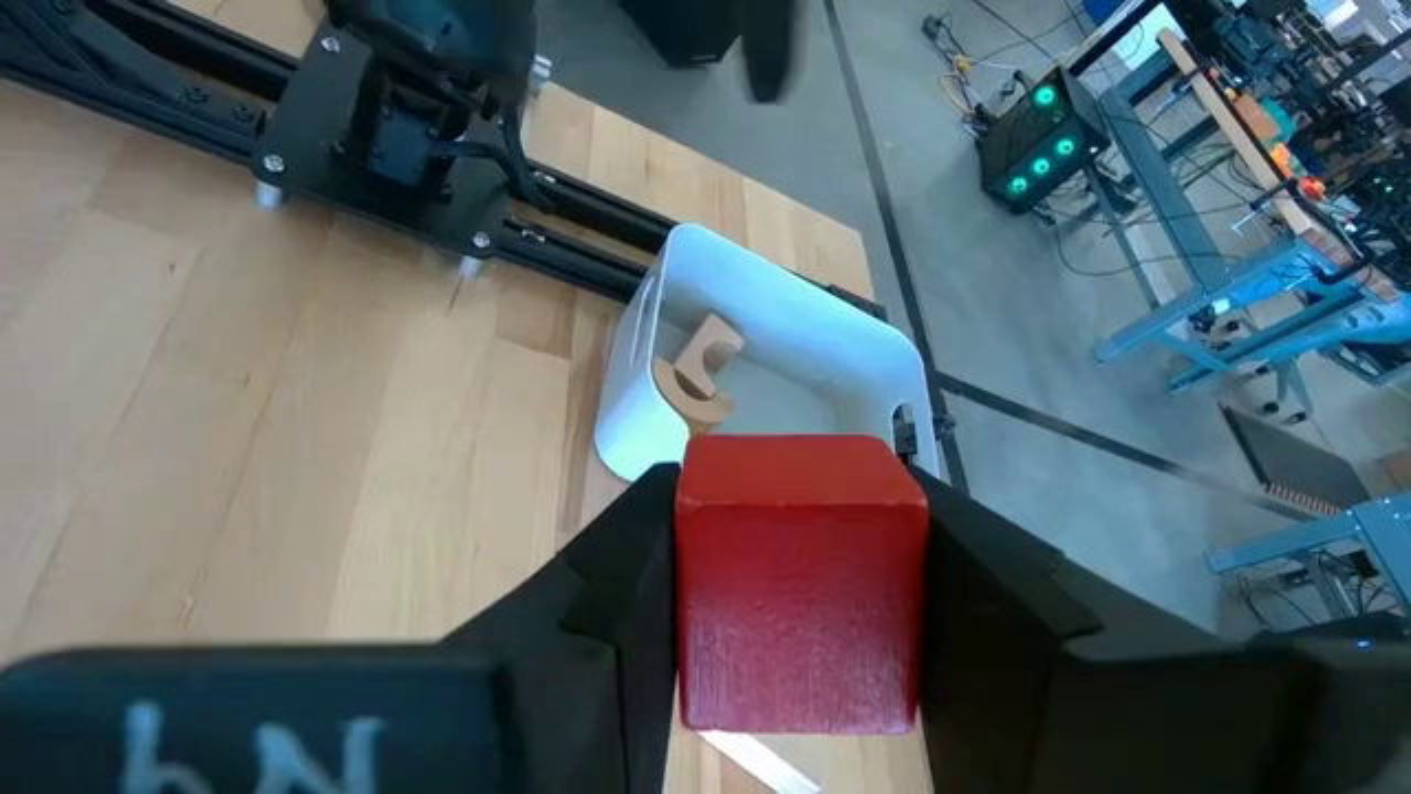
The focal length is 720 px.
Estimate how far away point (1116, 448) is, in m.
2.70
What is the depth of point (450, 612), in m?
0.32
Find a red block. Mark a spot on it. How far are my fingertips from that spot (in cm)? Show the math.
Where the fingertips would meet: pixel (774, 513), depth ≈ 10.9 cm
Red block: pixel (801, 506), depth ≈ 8.3 cm
Forward = object depth - fingertip depth = 8.3 - 10.9 = -2.6 cm
Right of the fingertips ≈ 0.1 cm
Down from the fingertips ≈ -0.5 cm
Distance = √(forward² + right² + down²) = √((-2.6)² + 0.1² + (-0.5)²) = 2.6 cm
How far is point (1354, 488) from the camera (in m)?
3.85
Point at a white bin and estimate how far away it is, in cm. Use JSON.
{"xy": [825, 373], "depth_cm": 50.7}
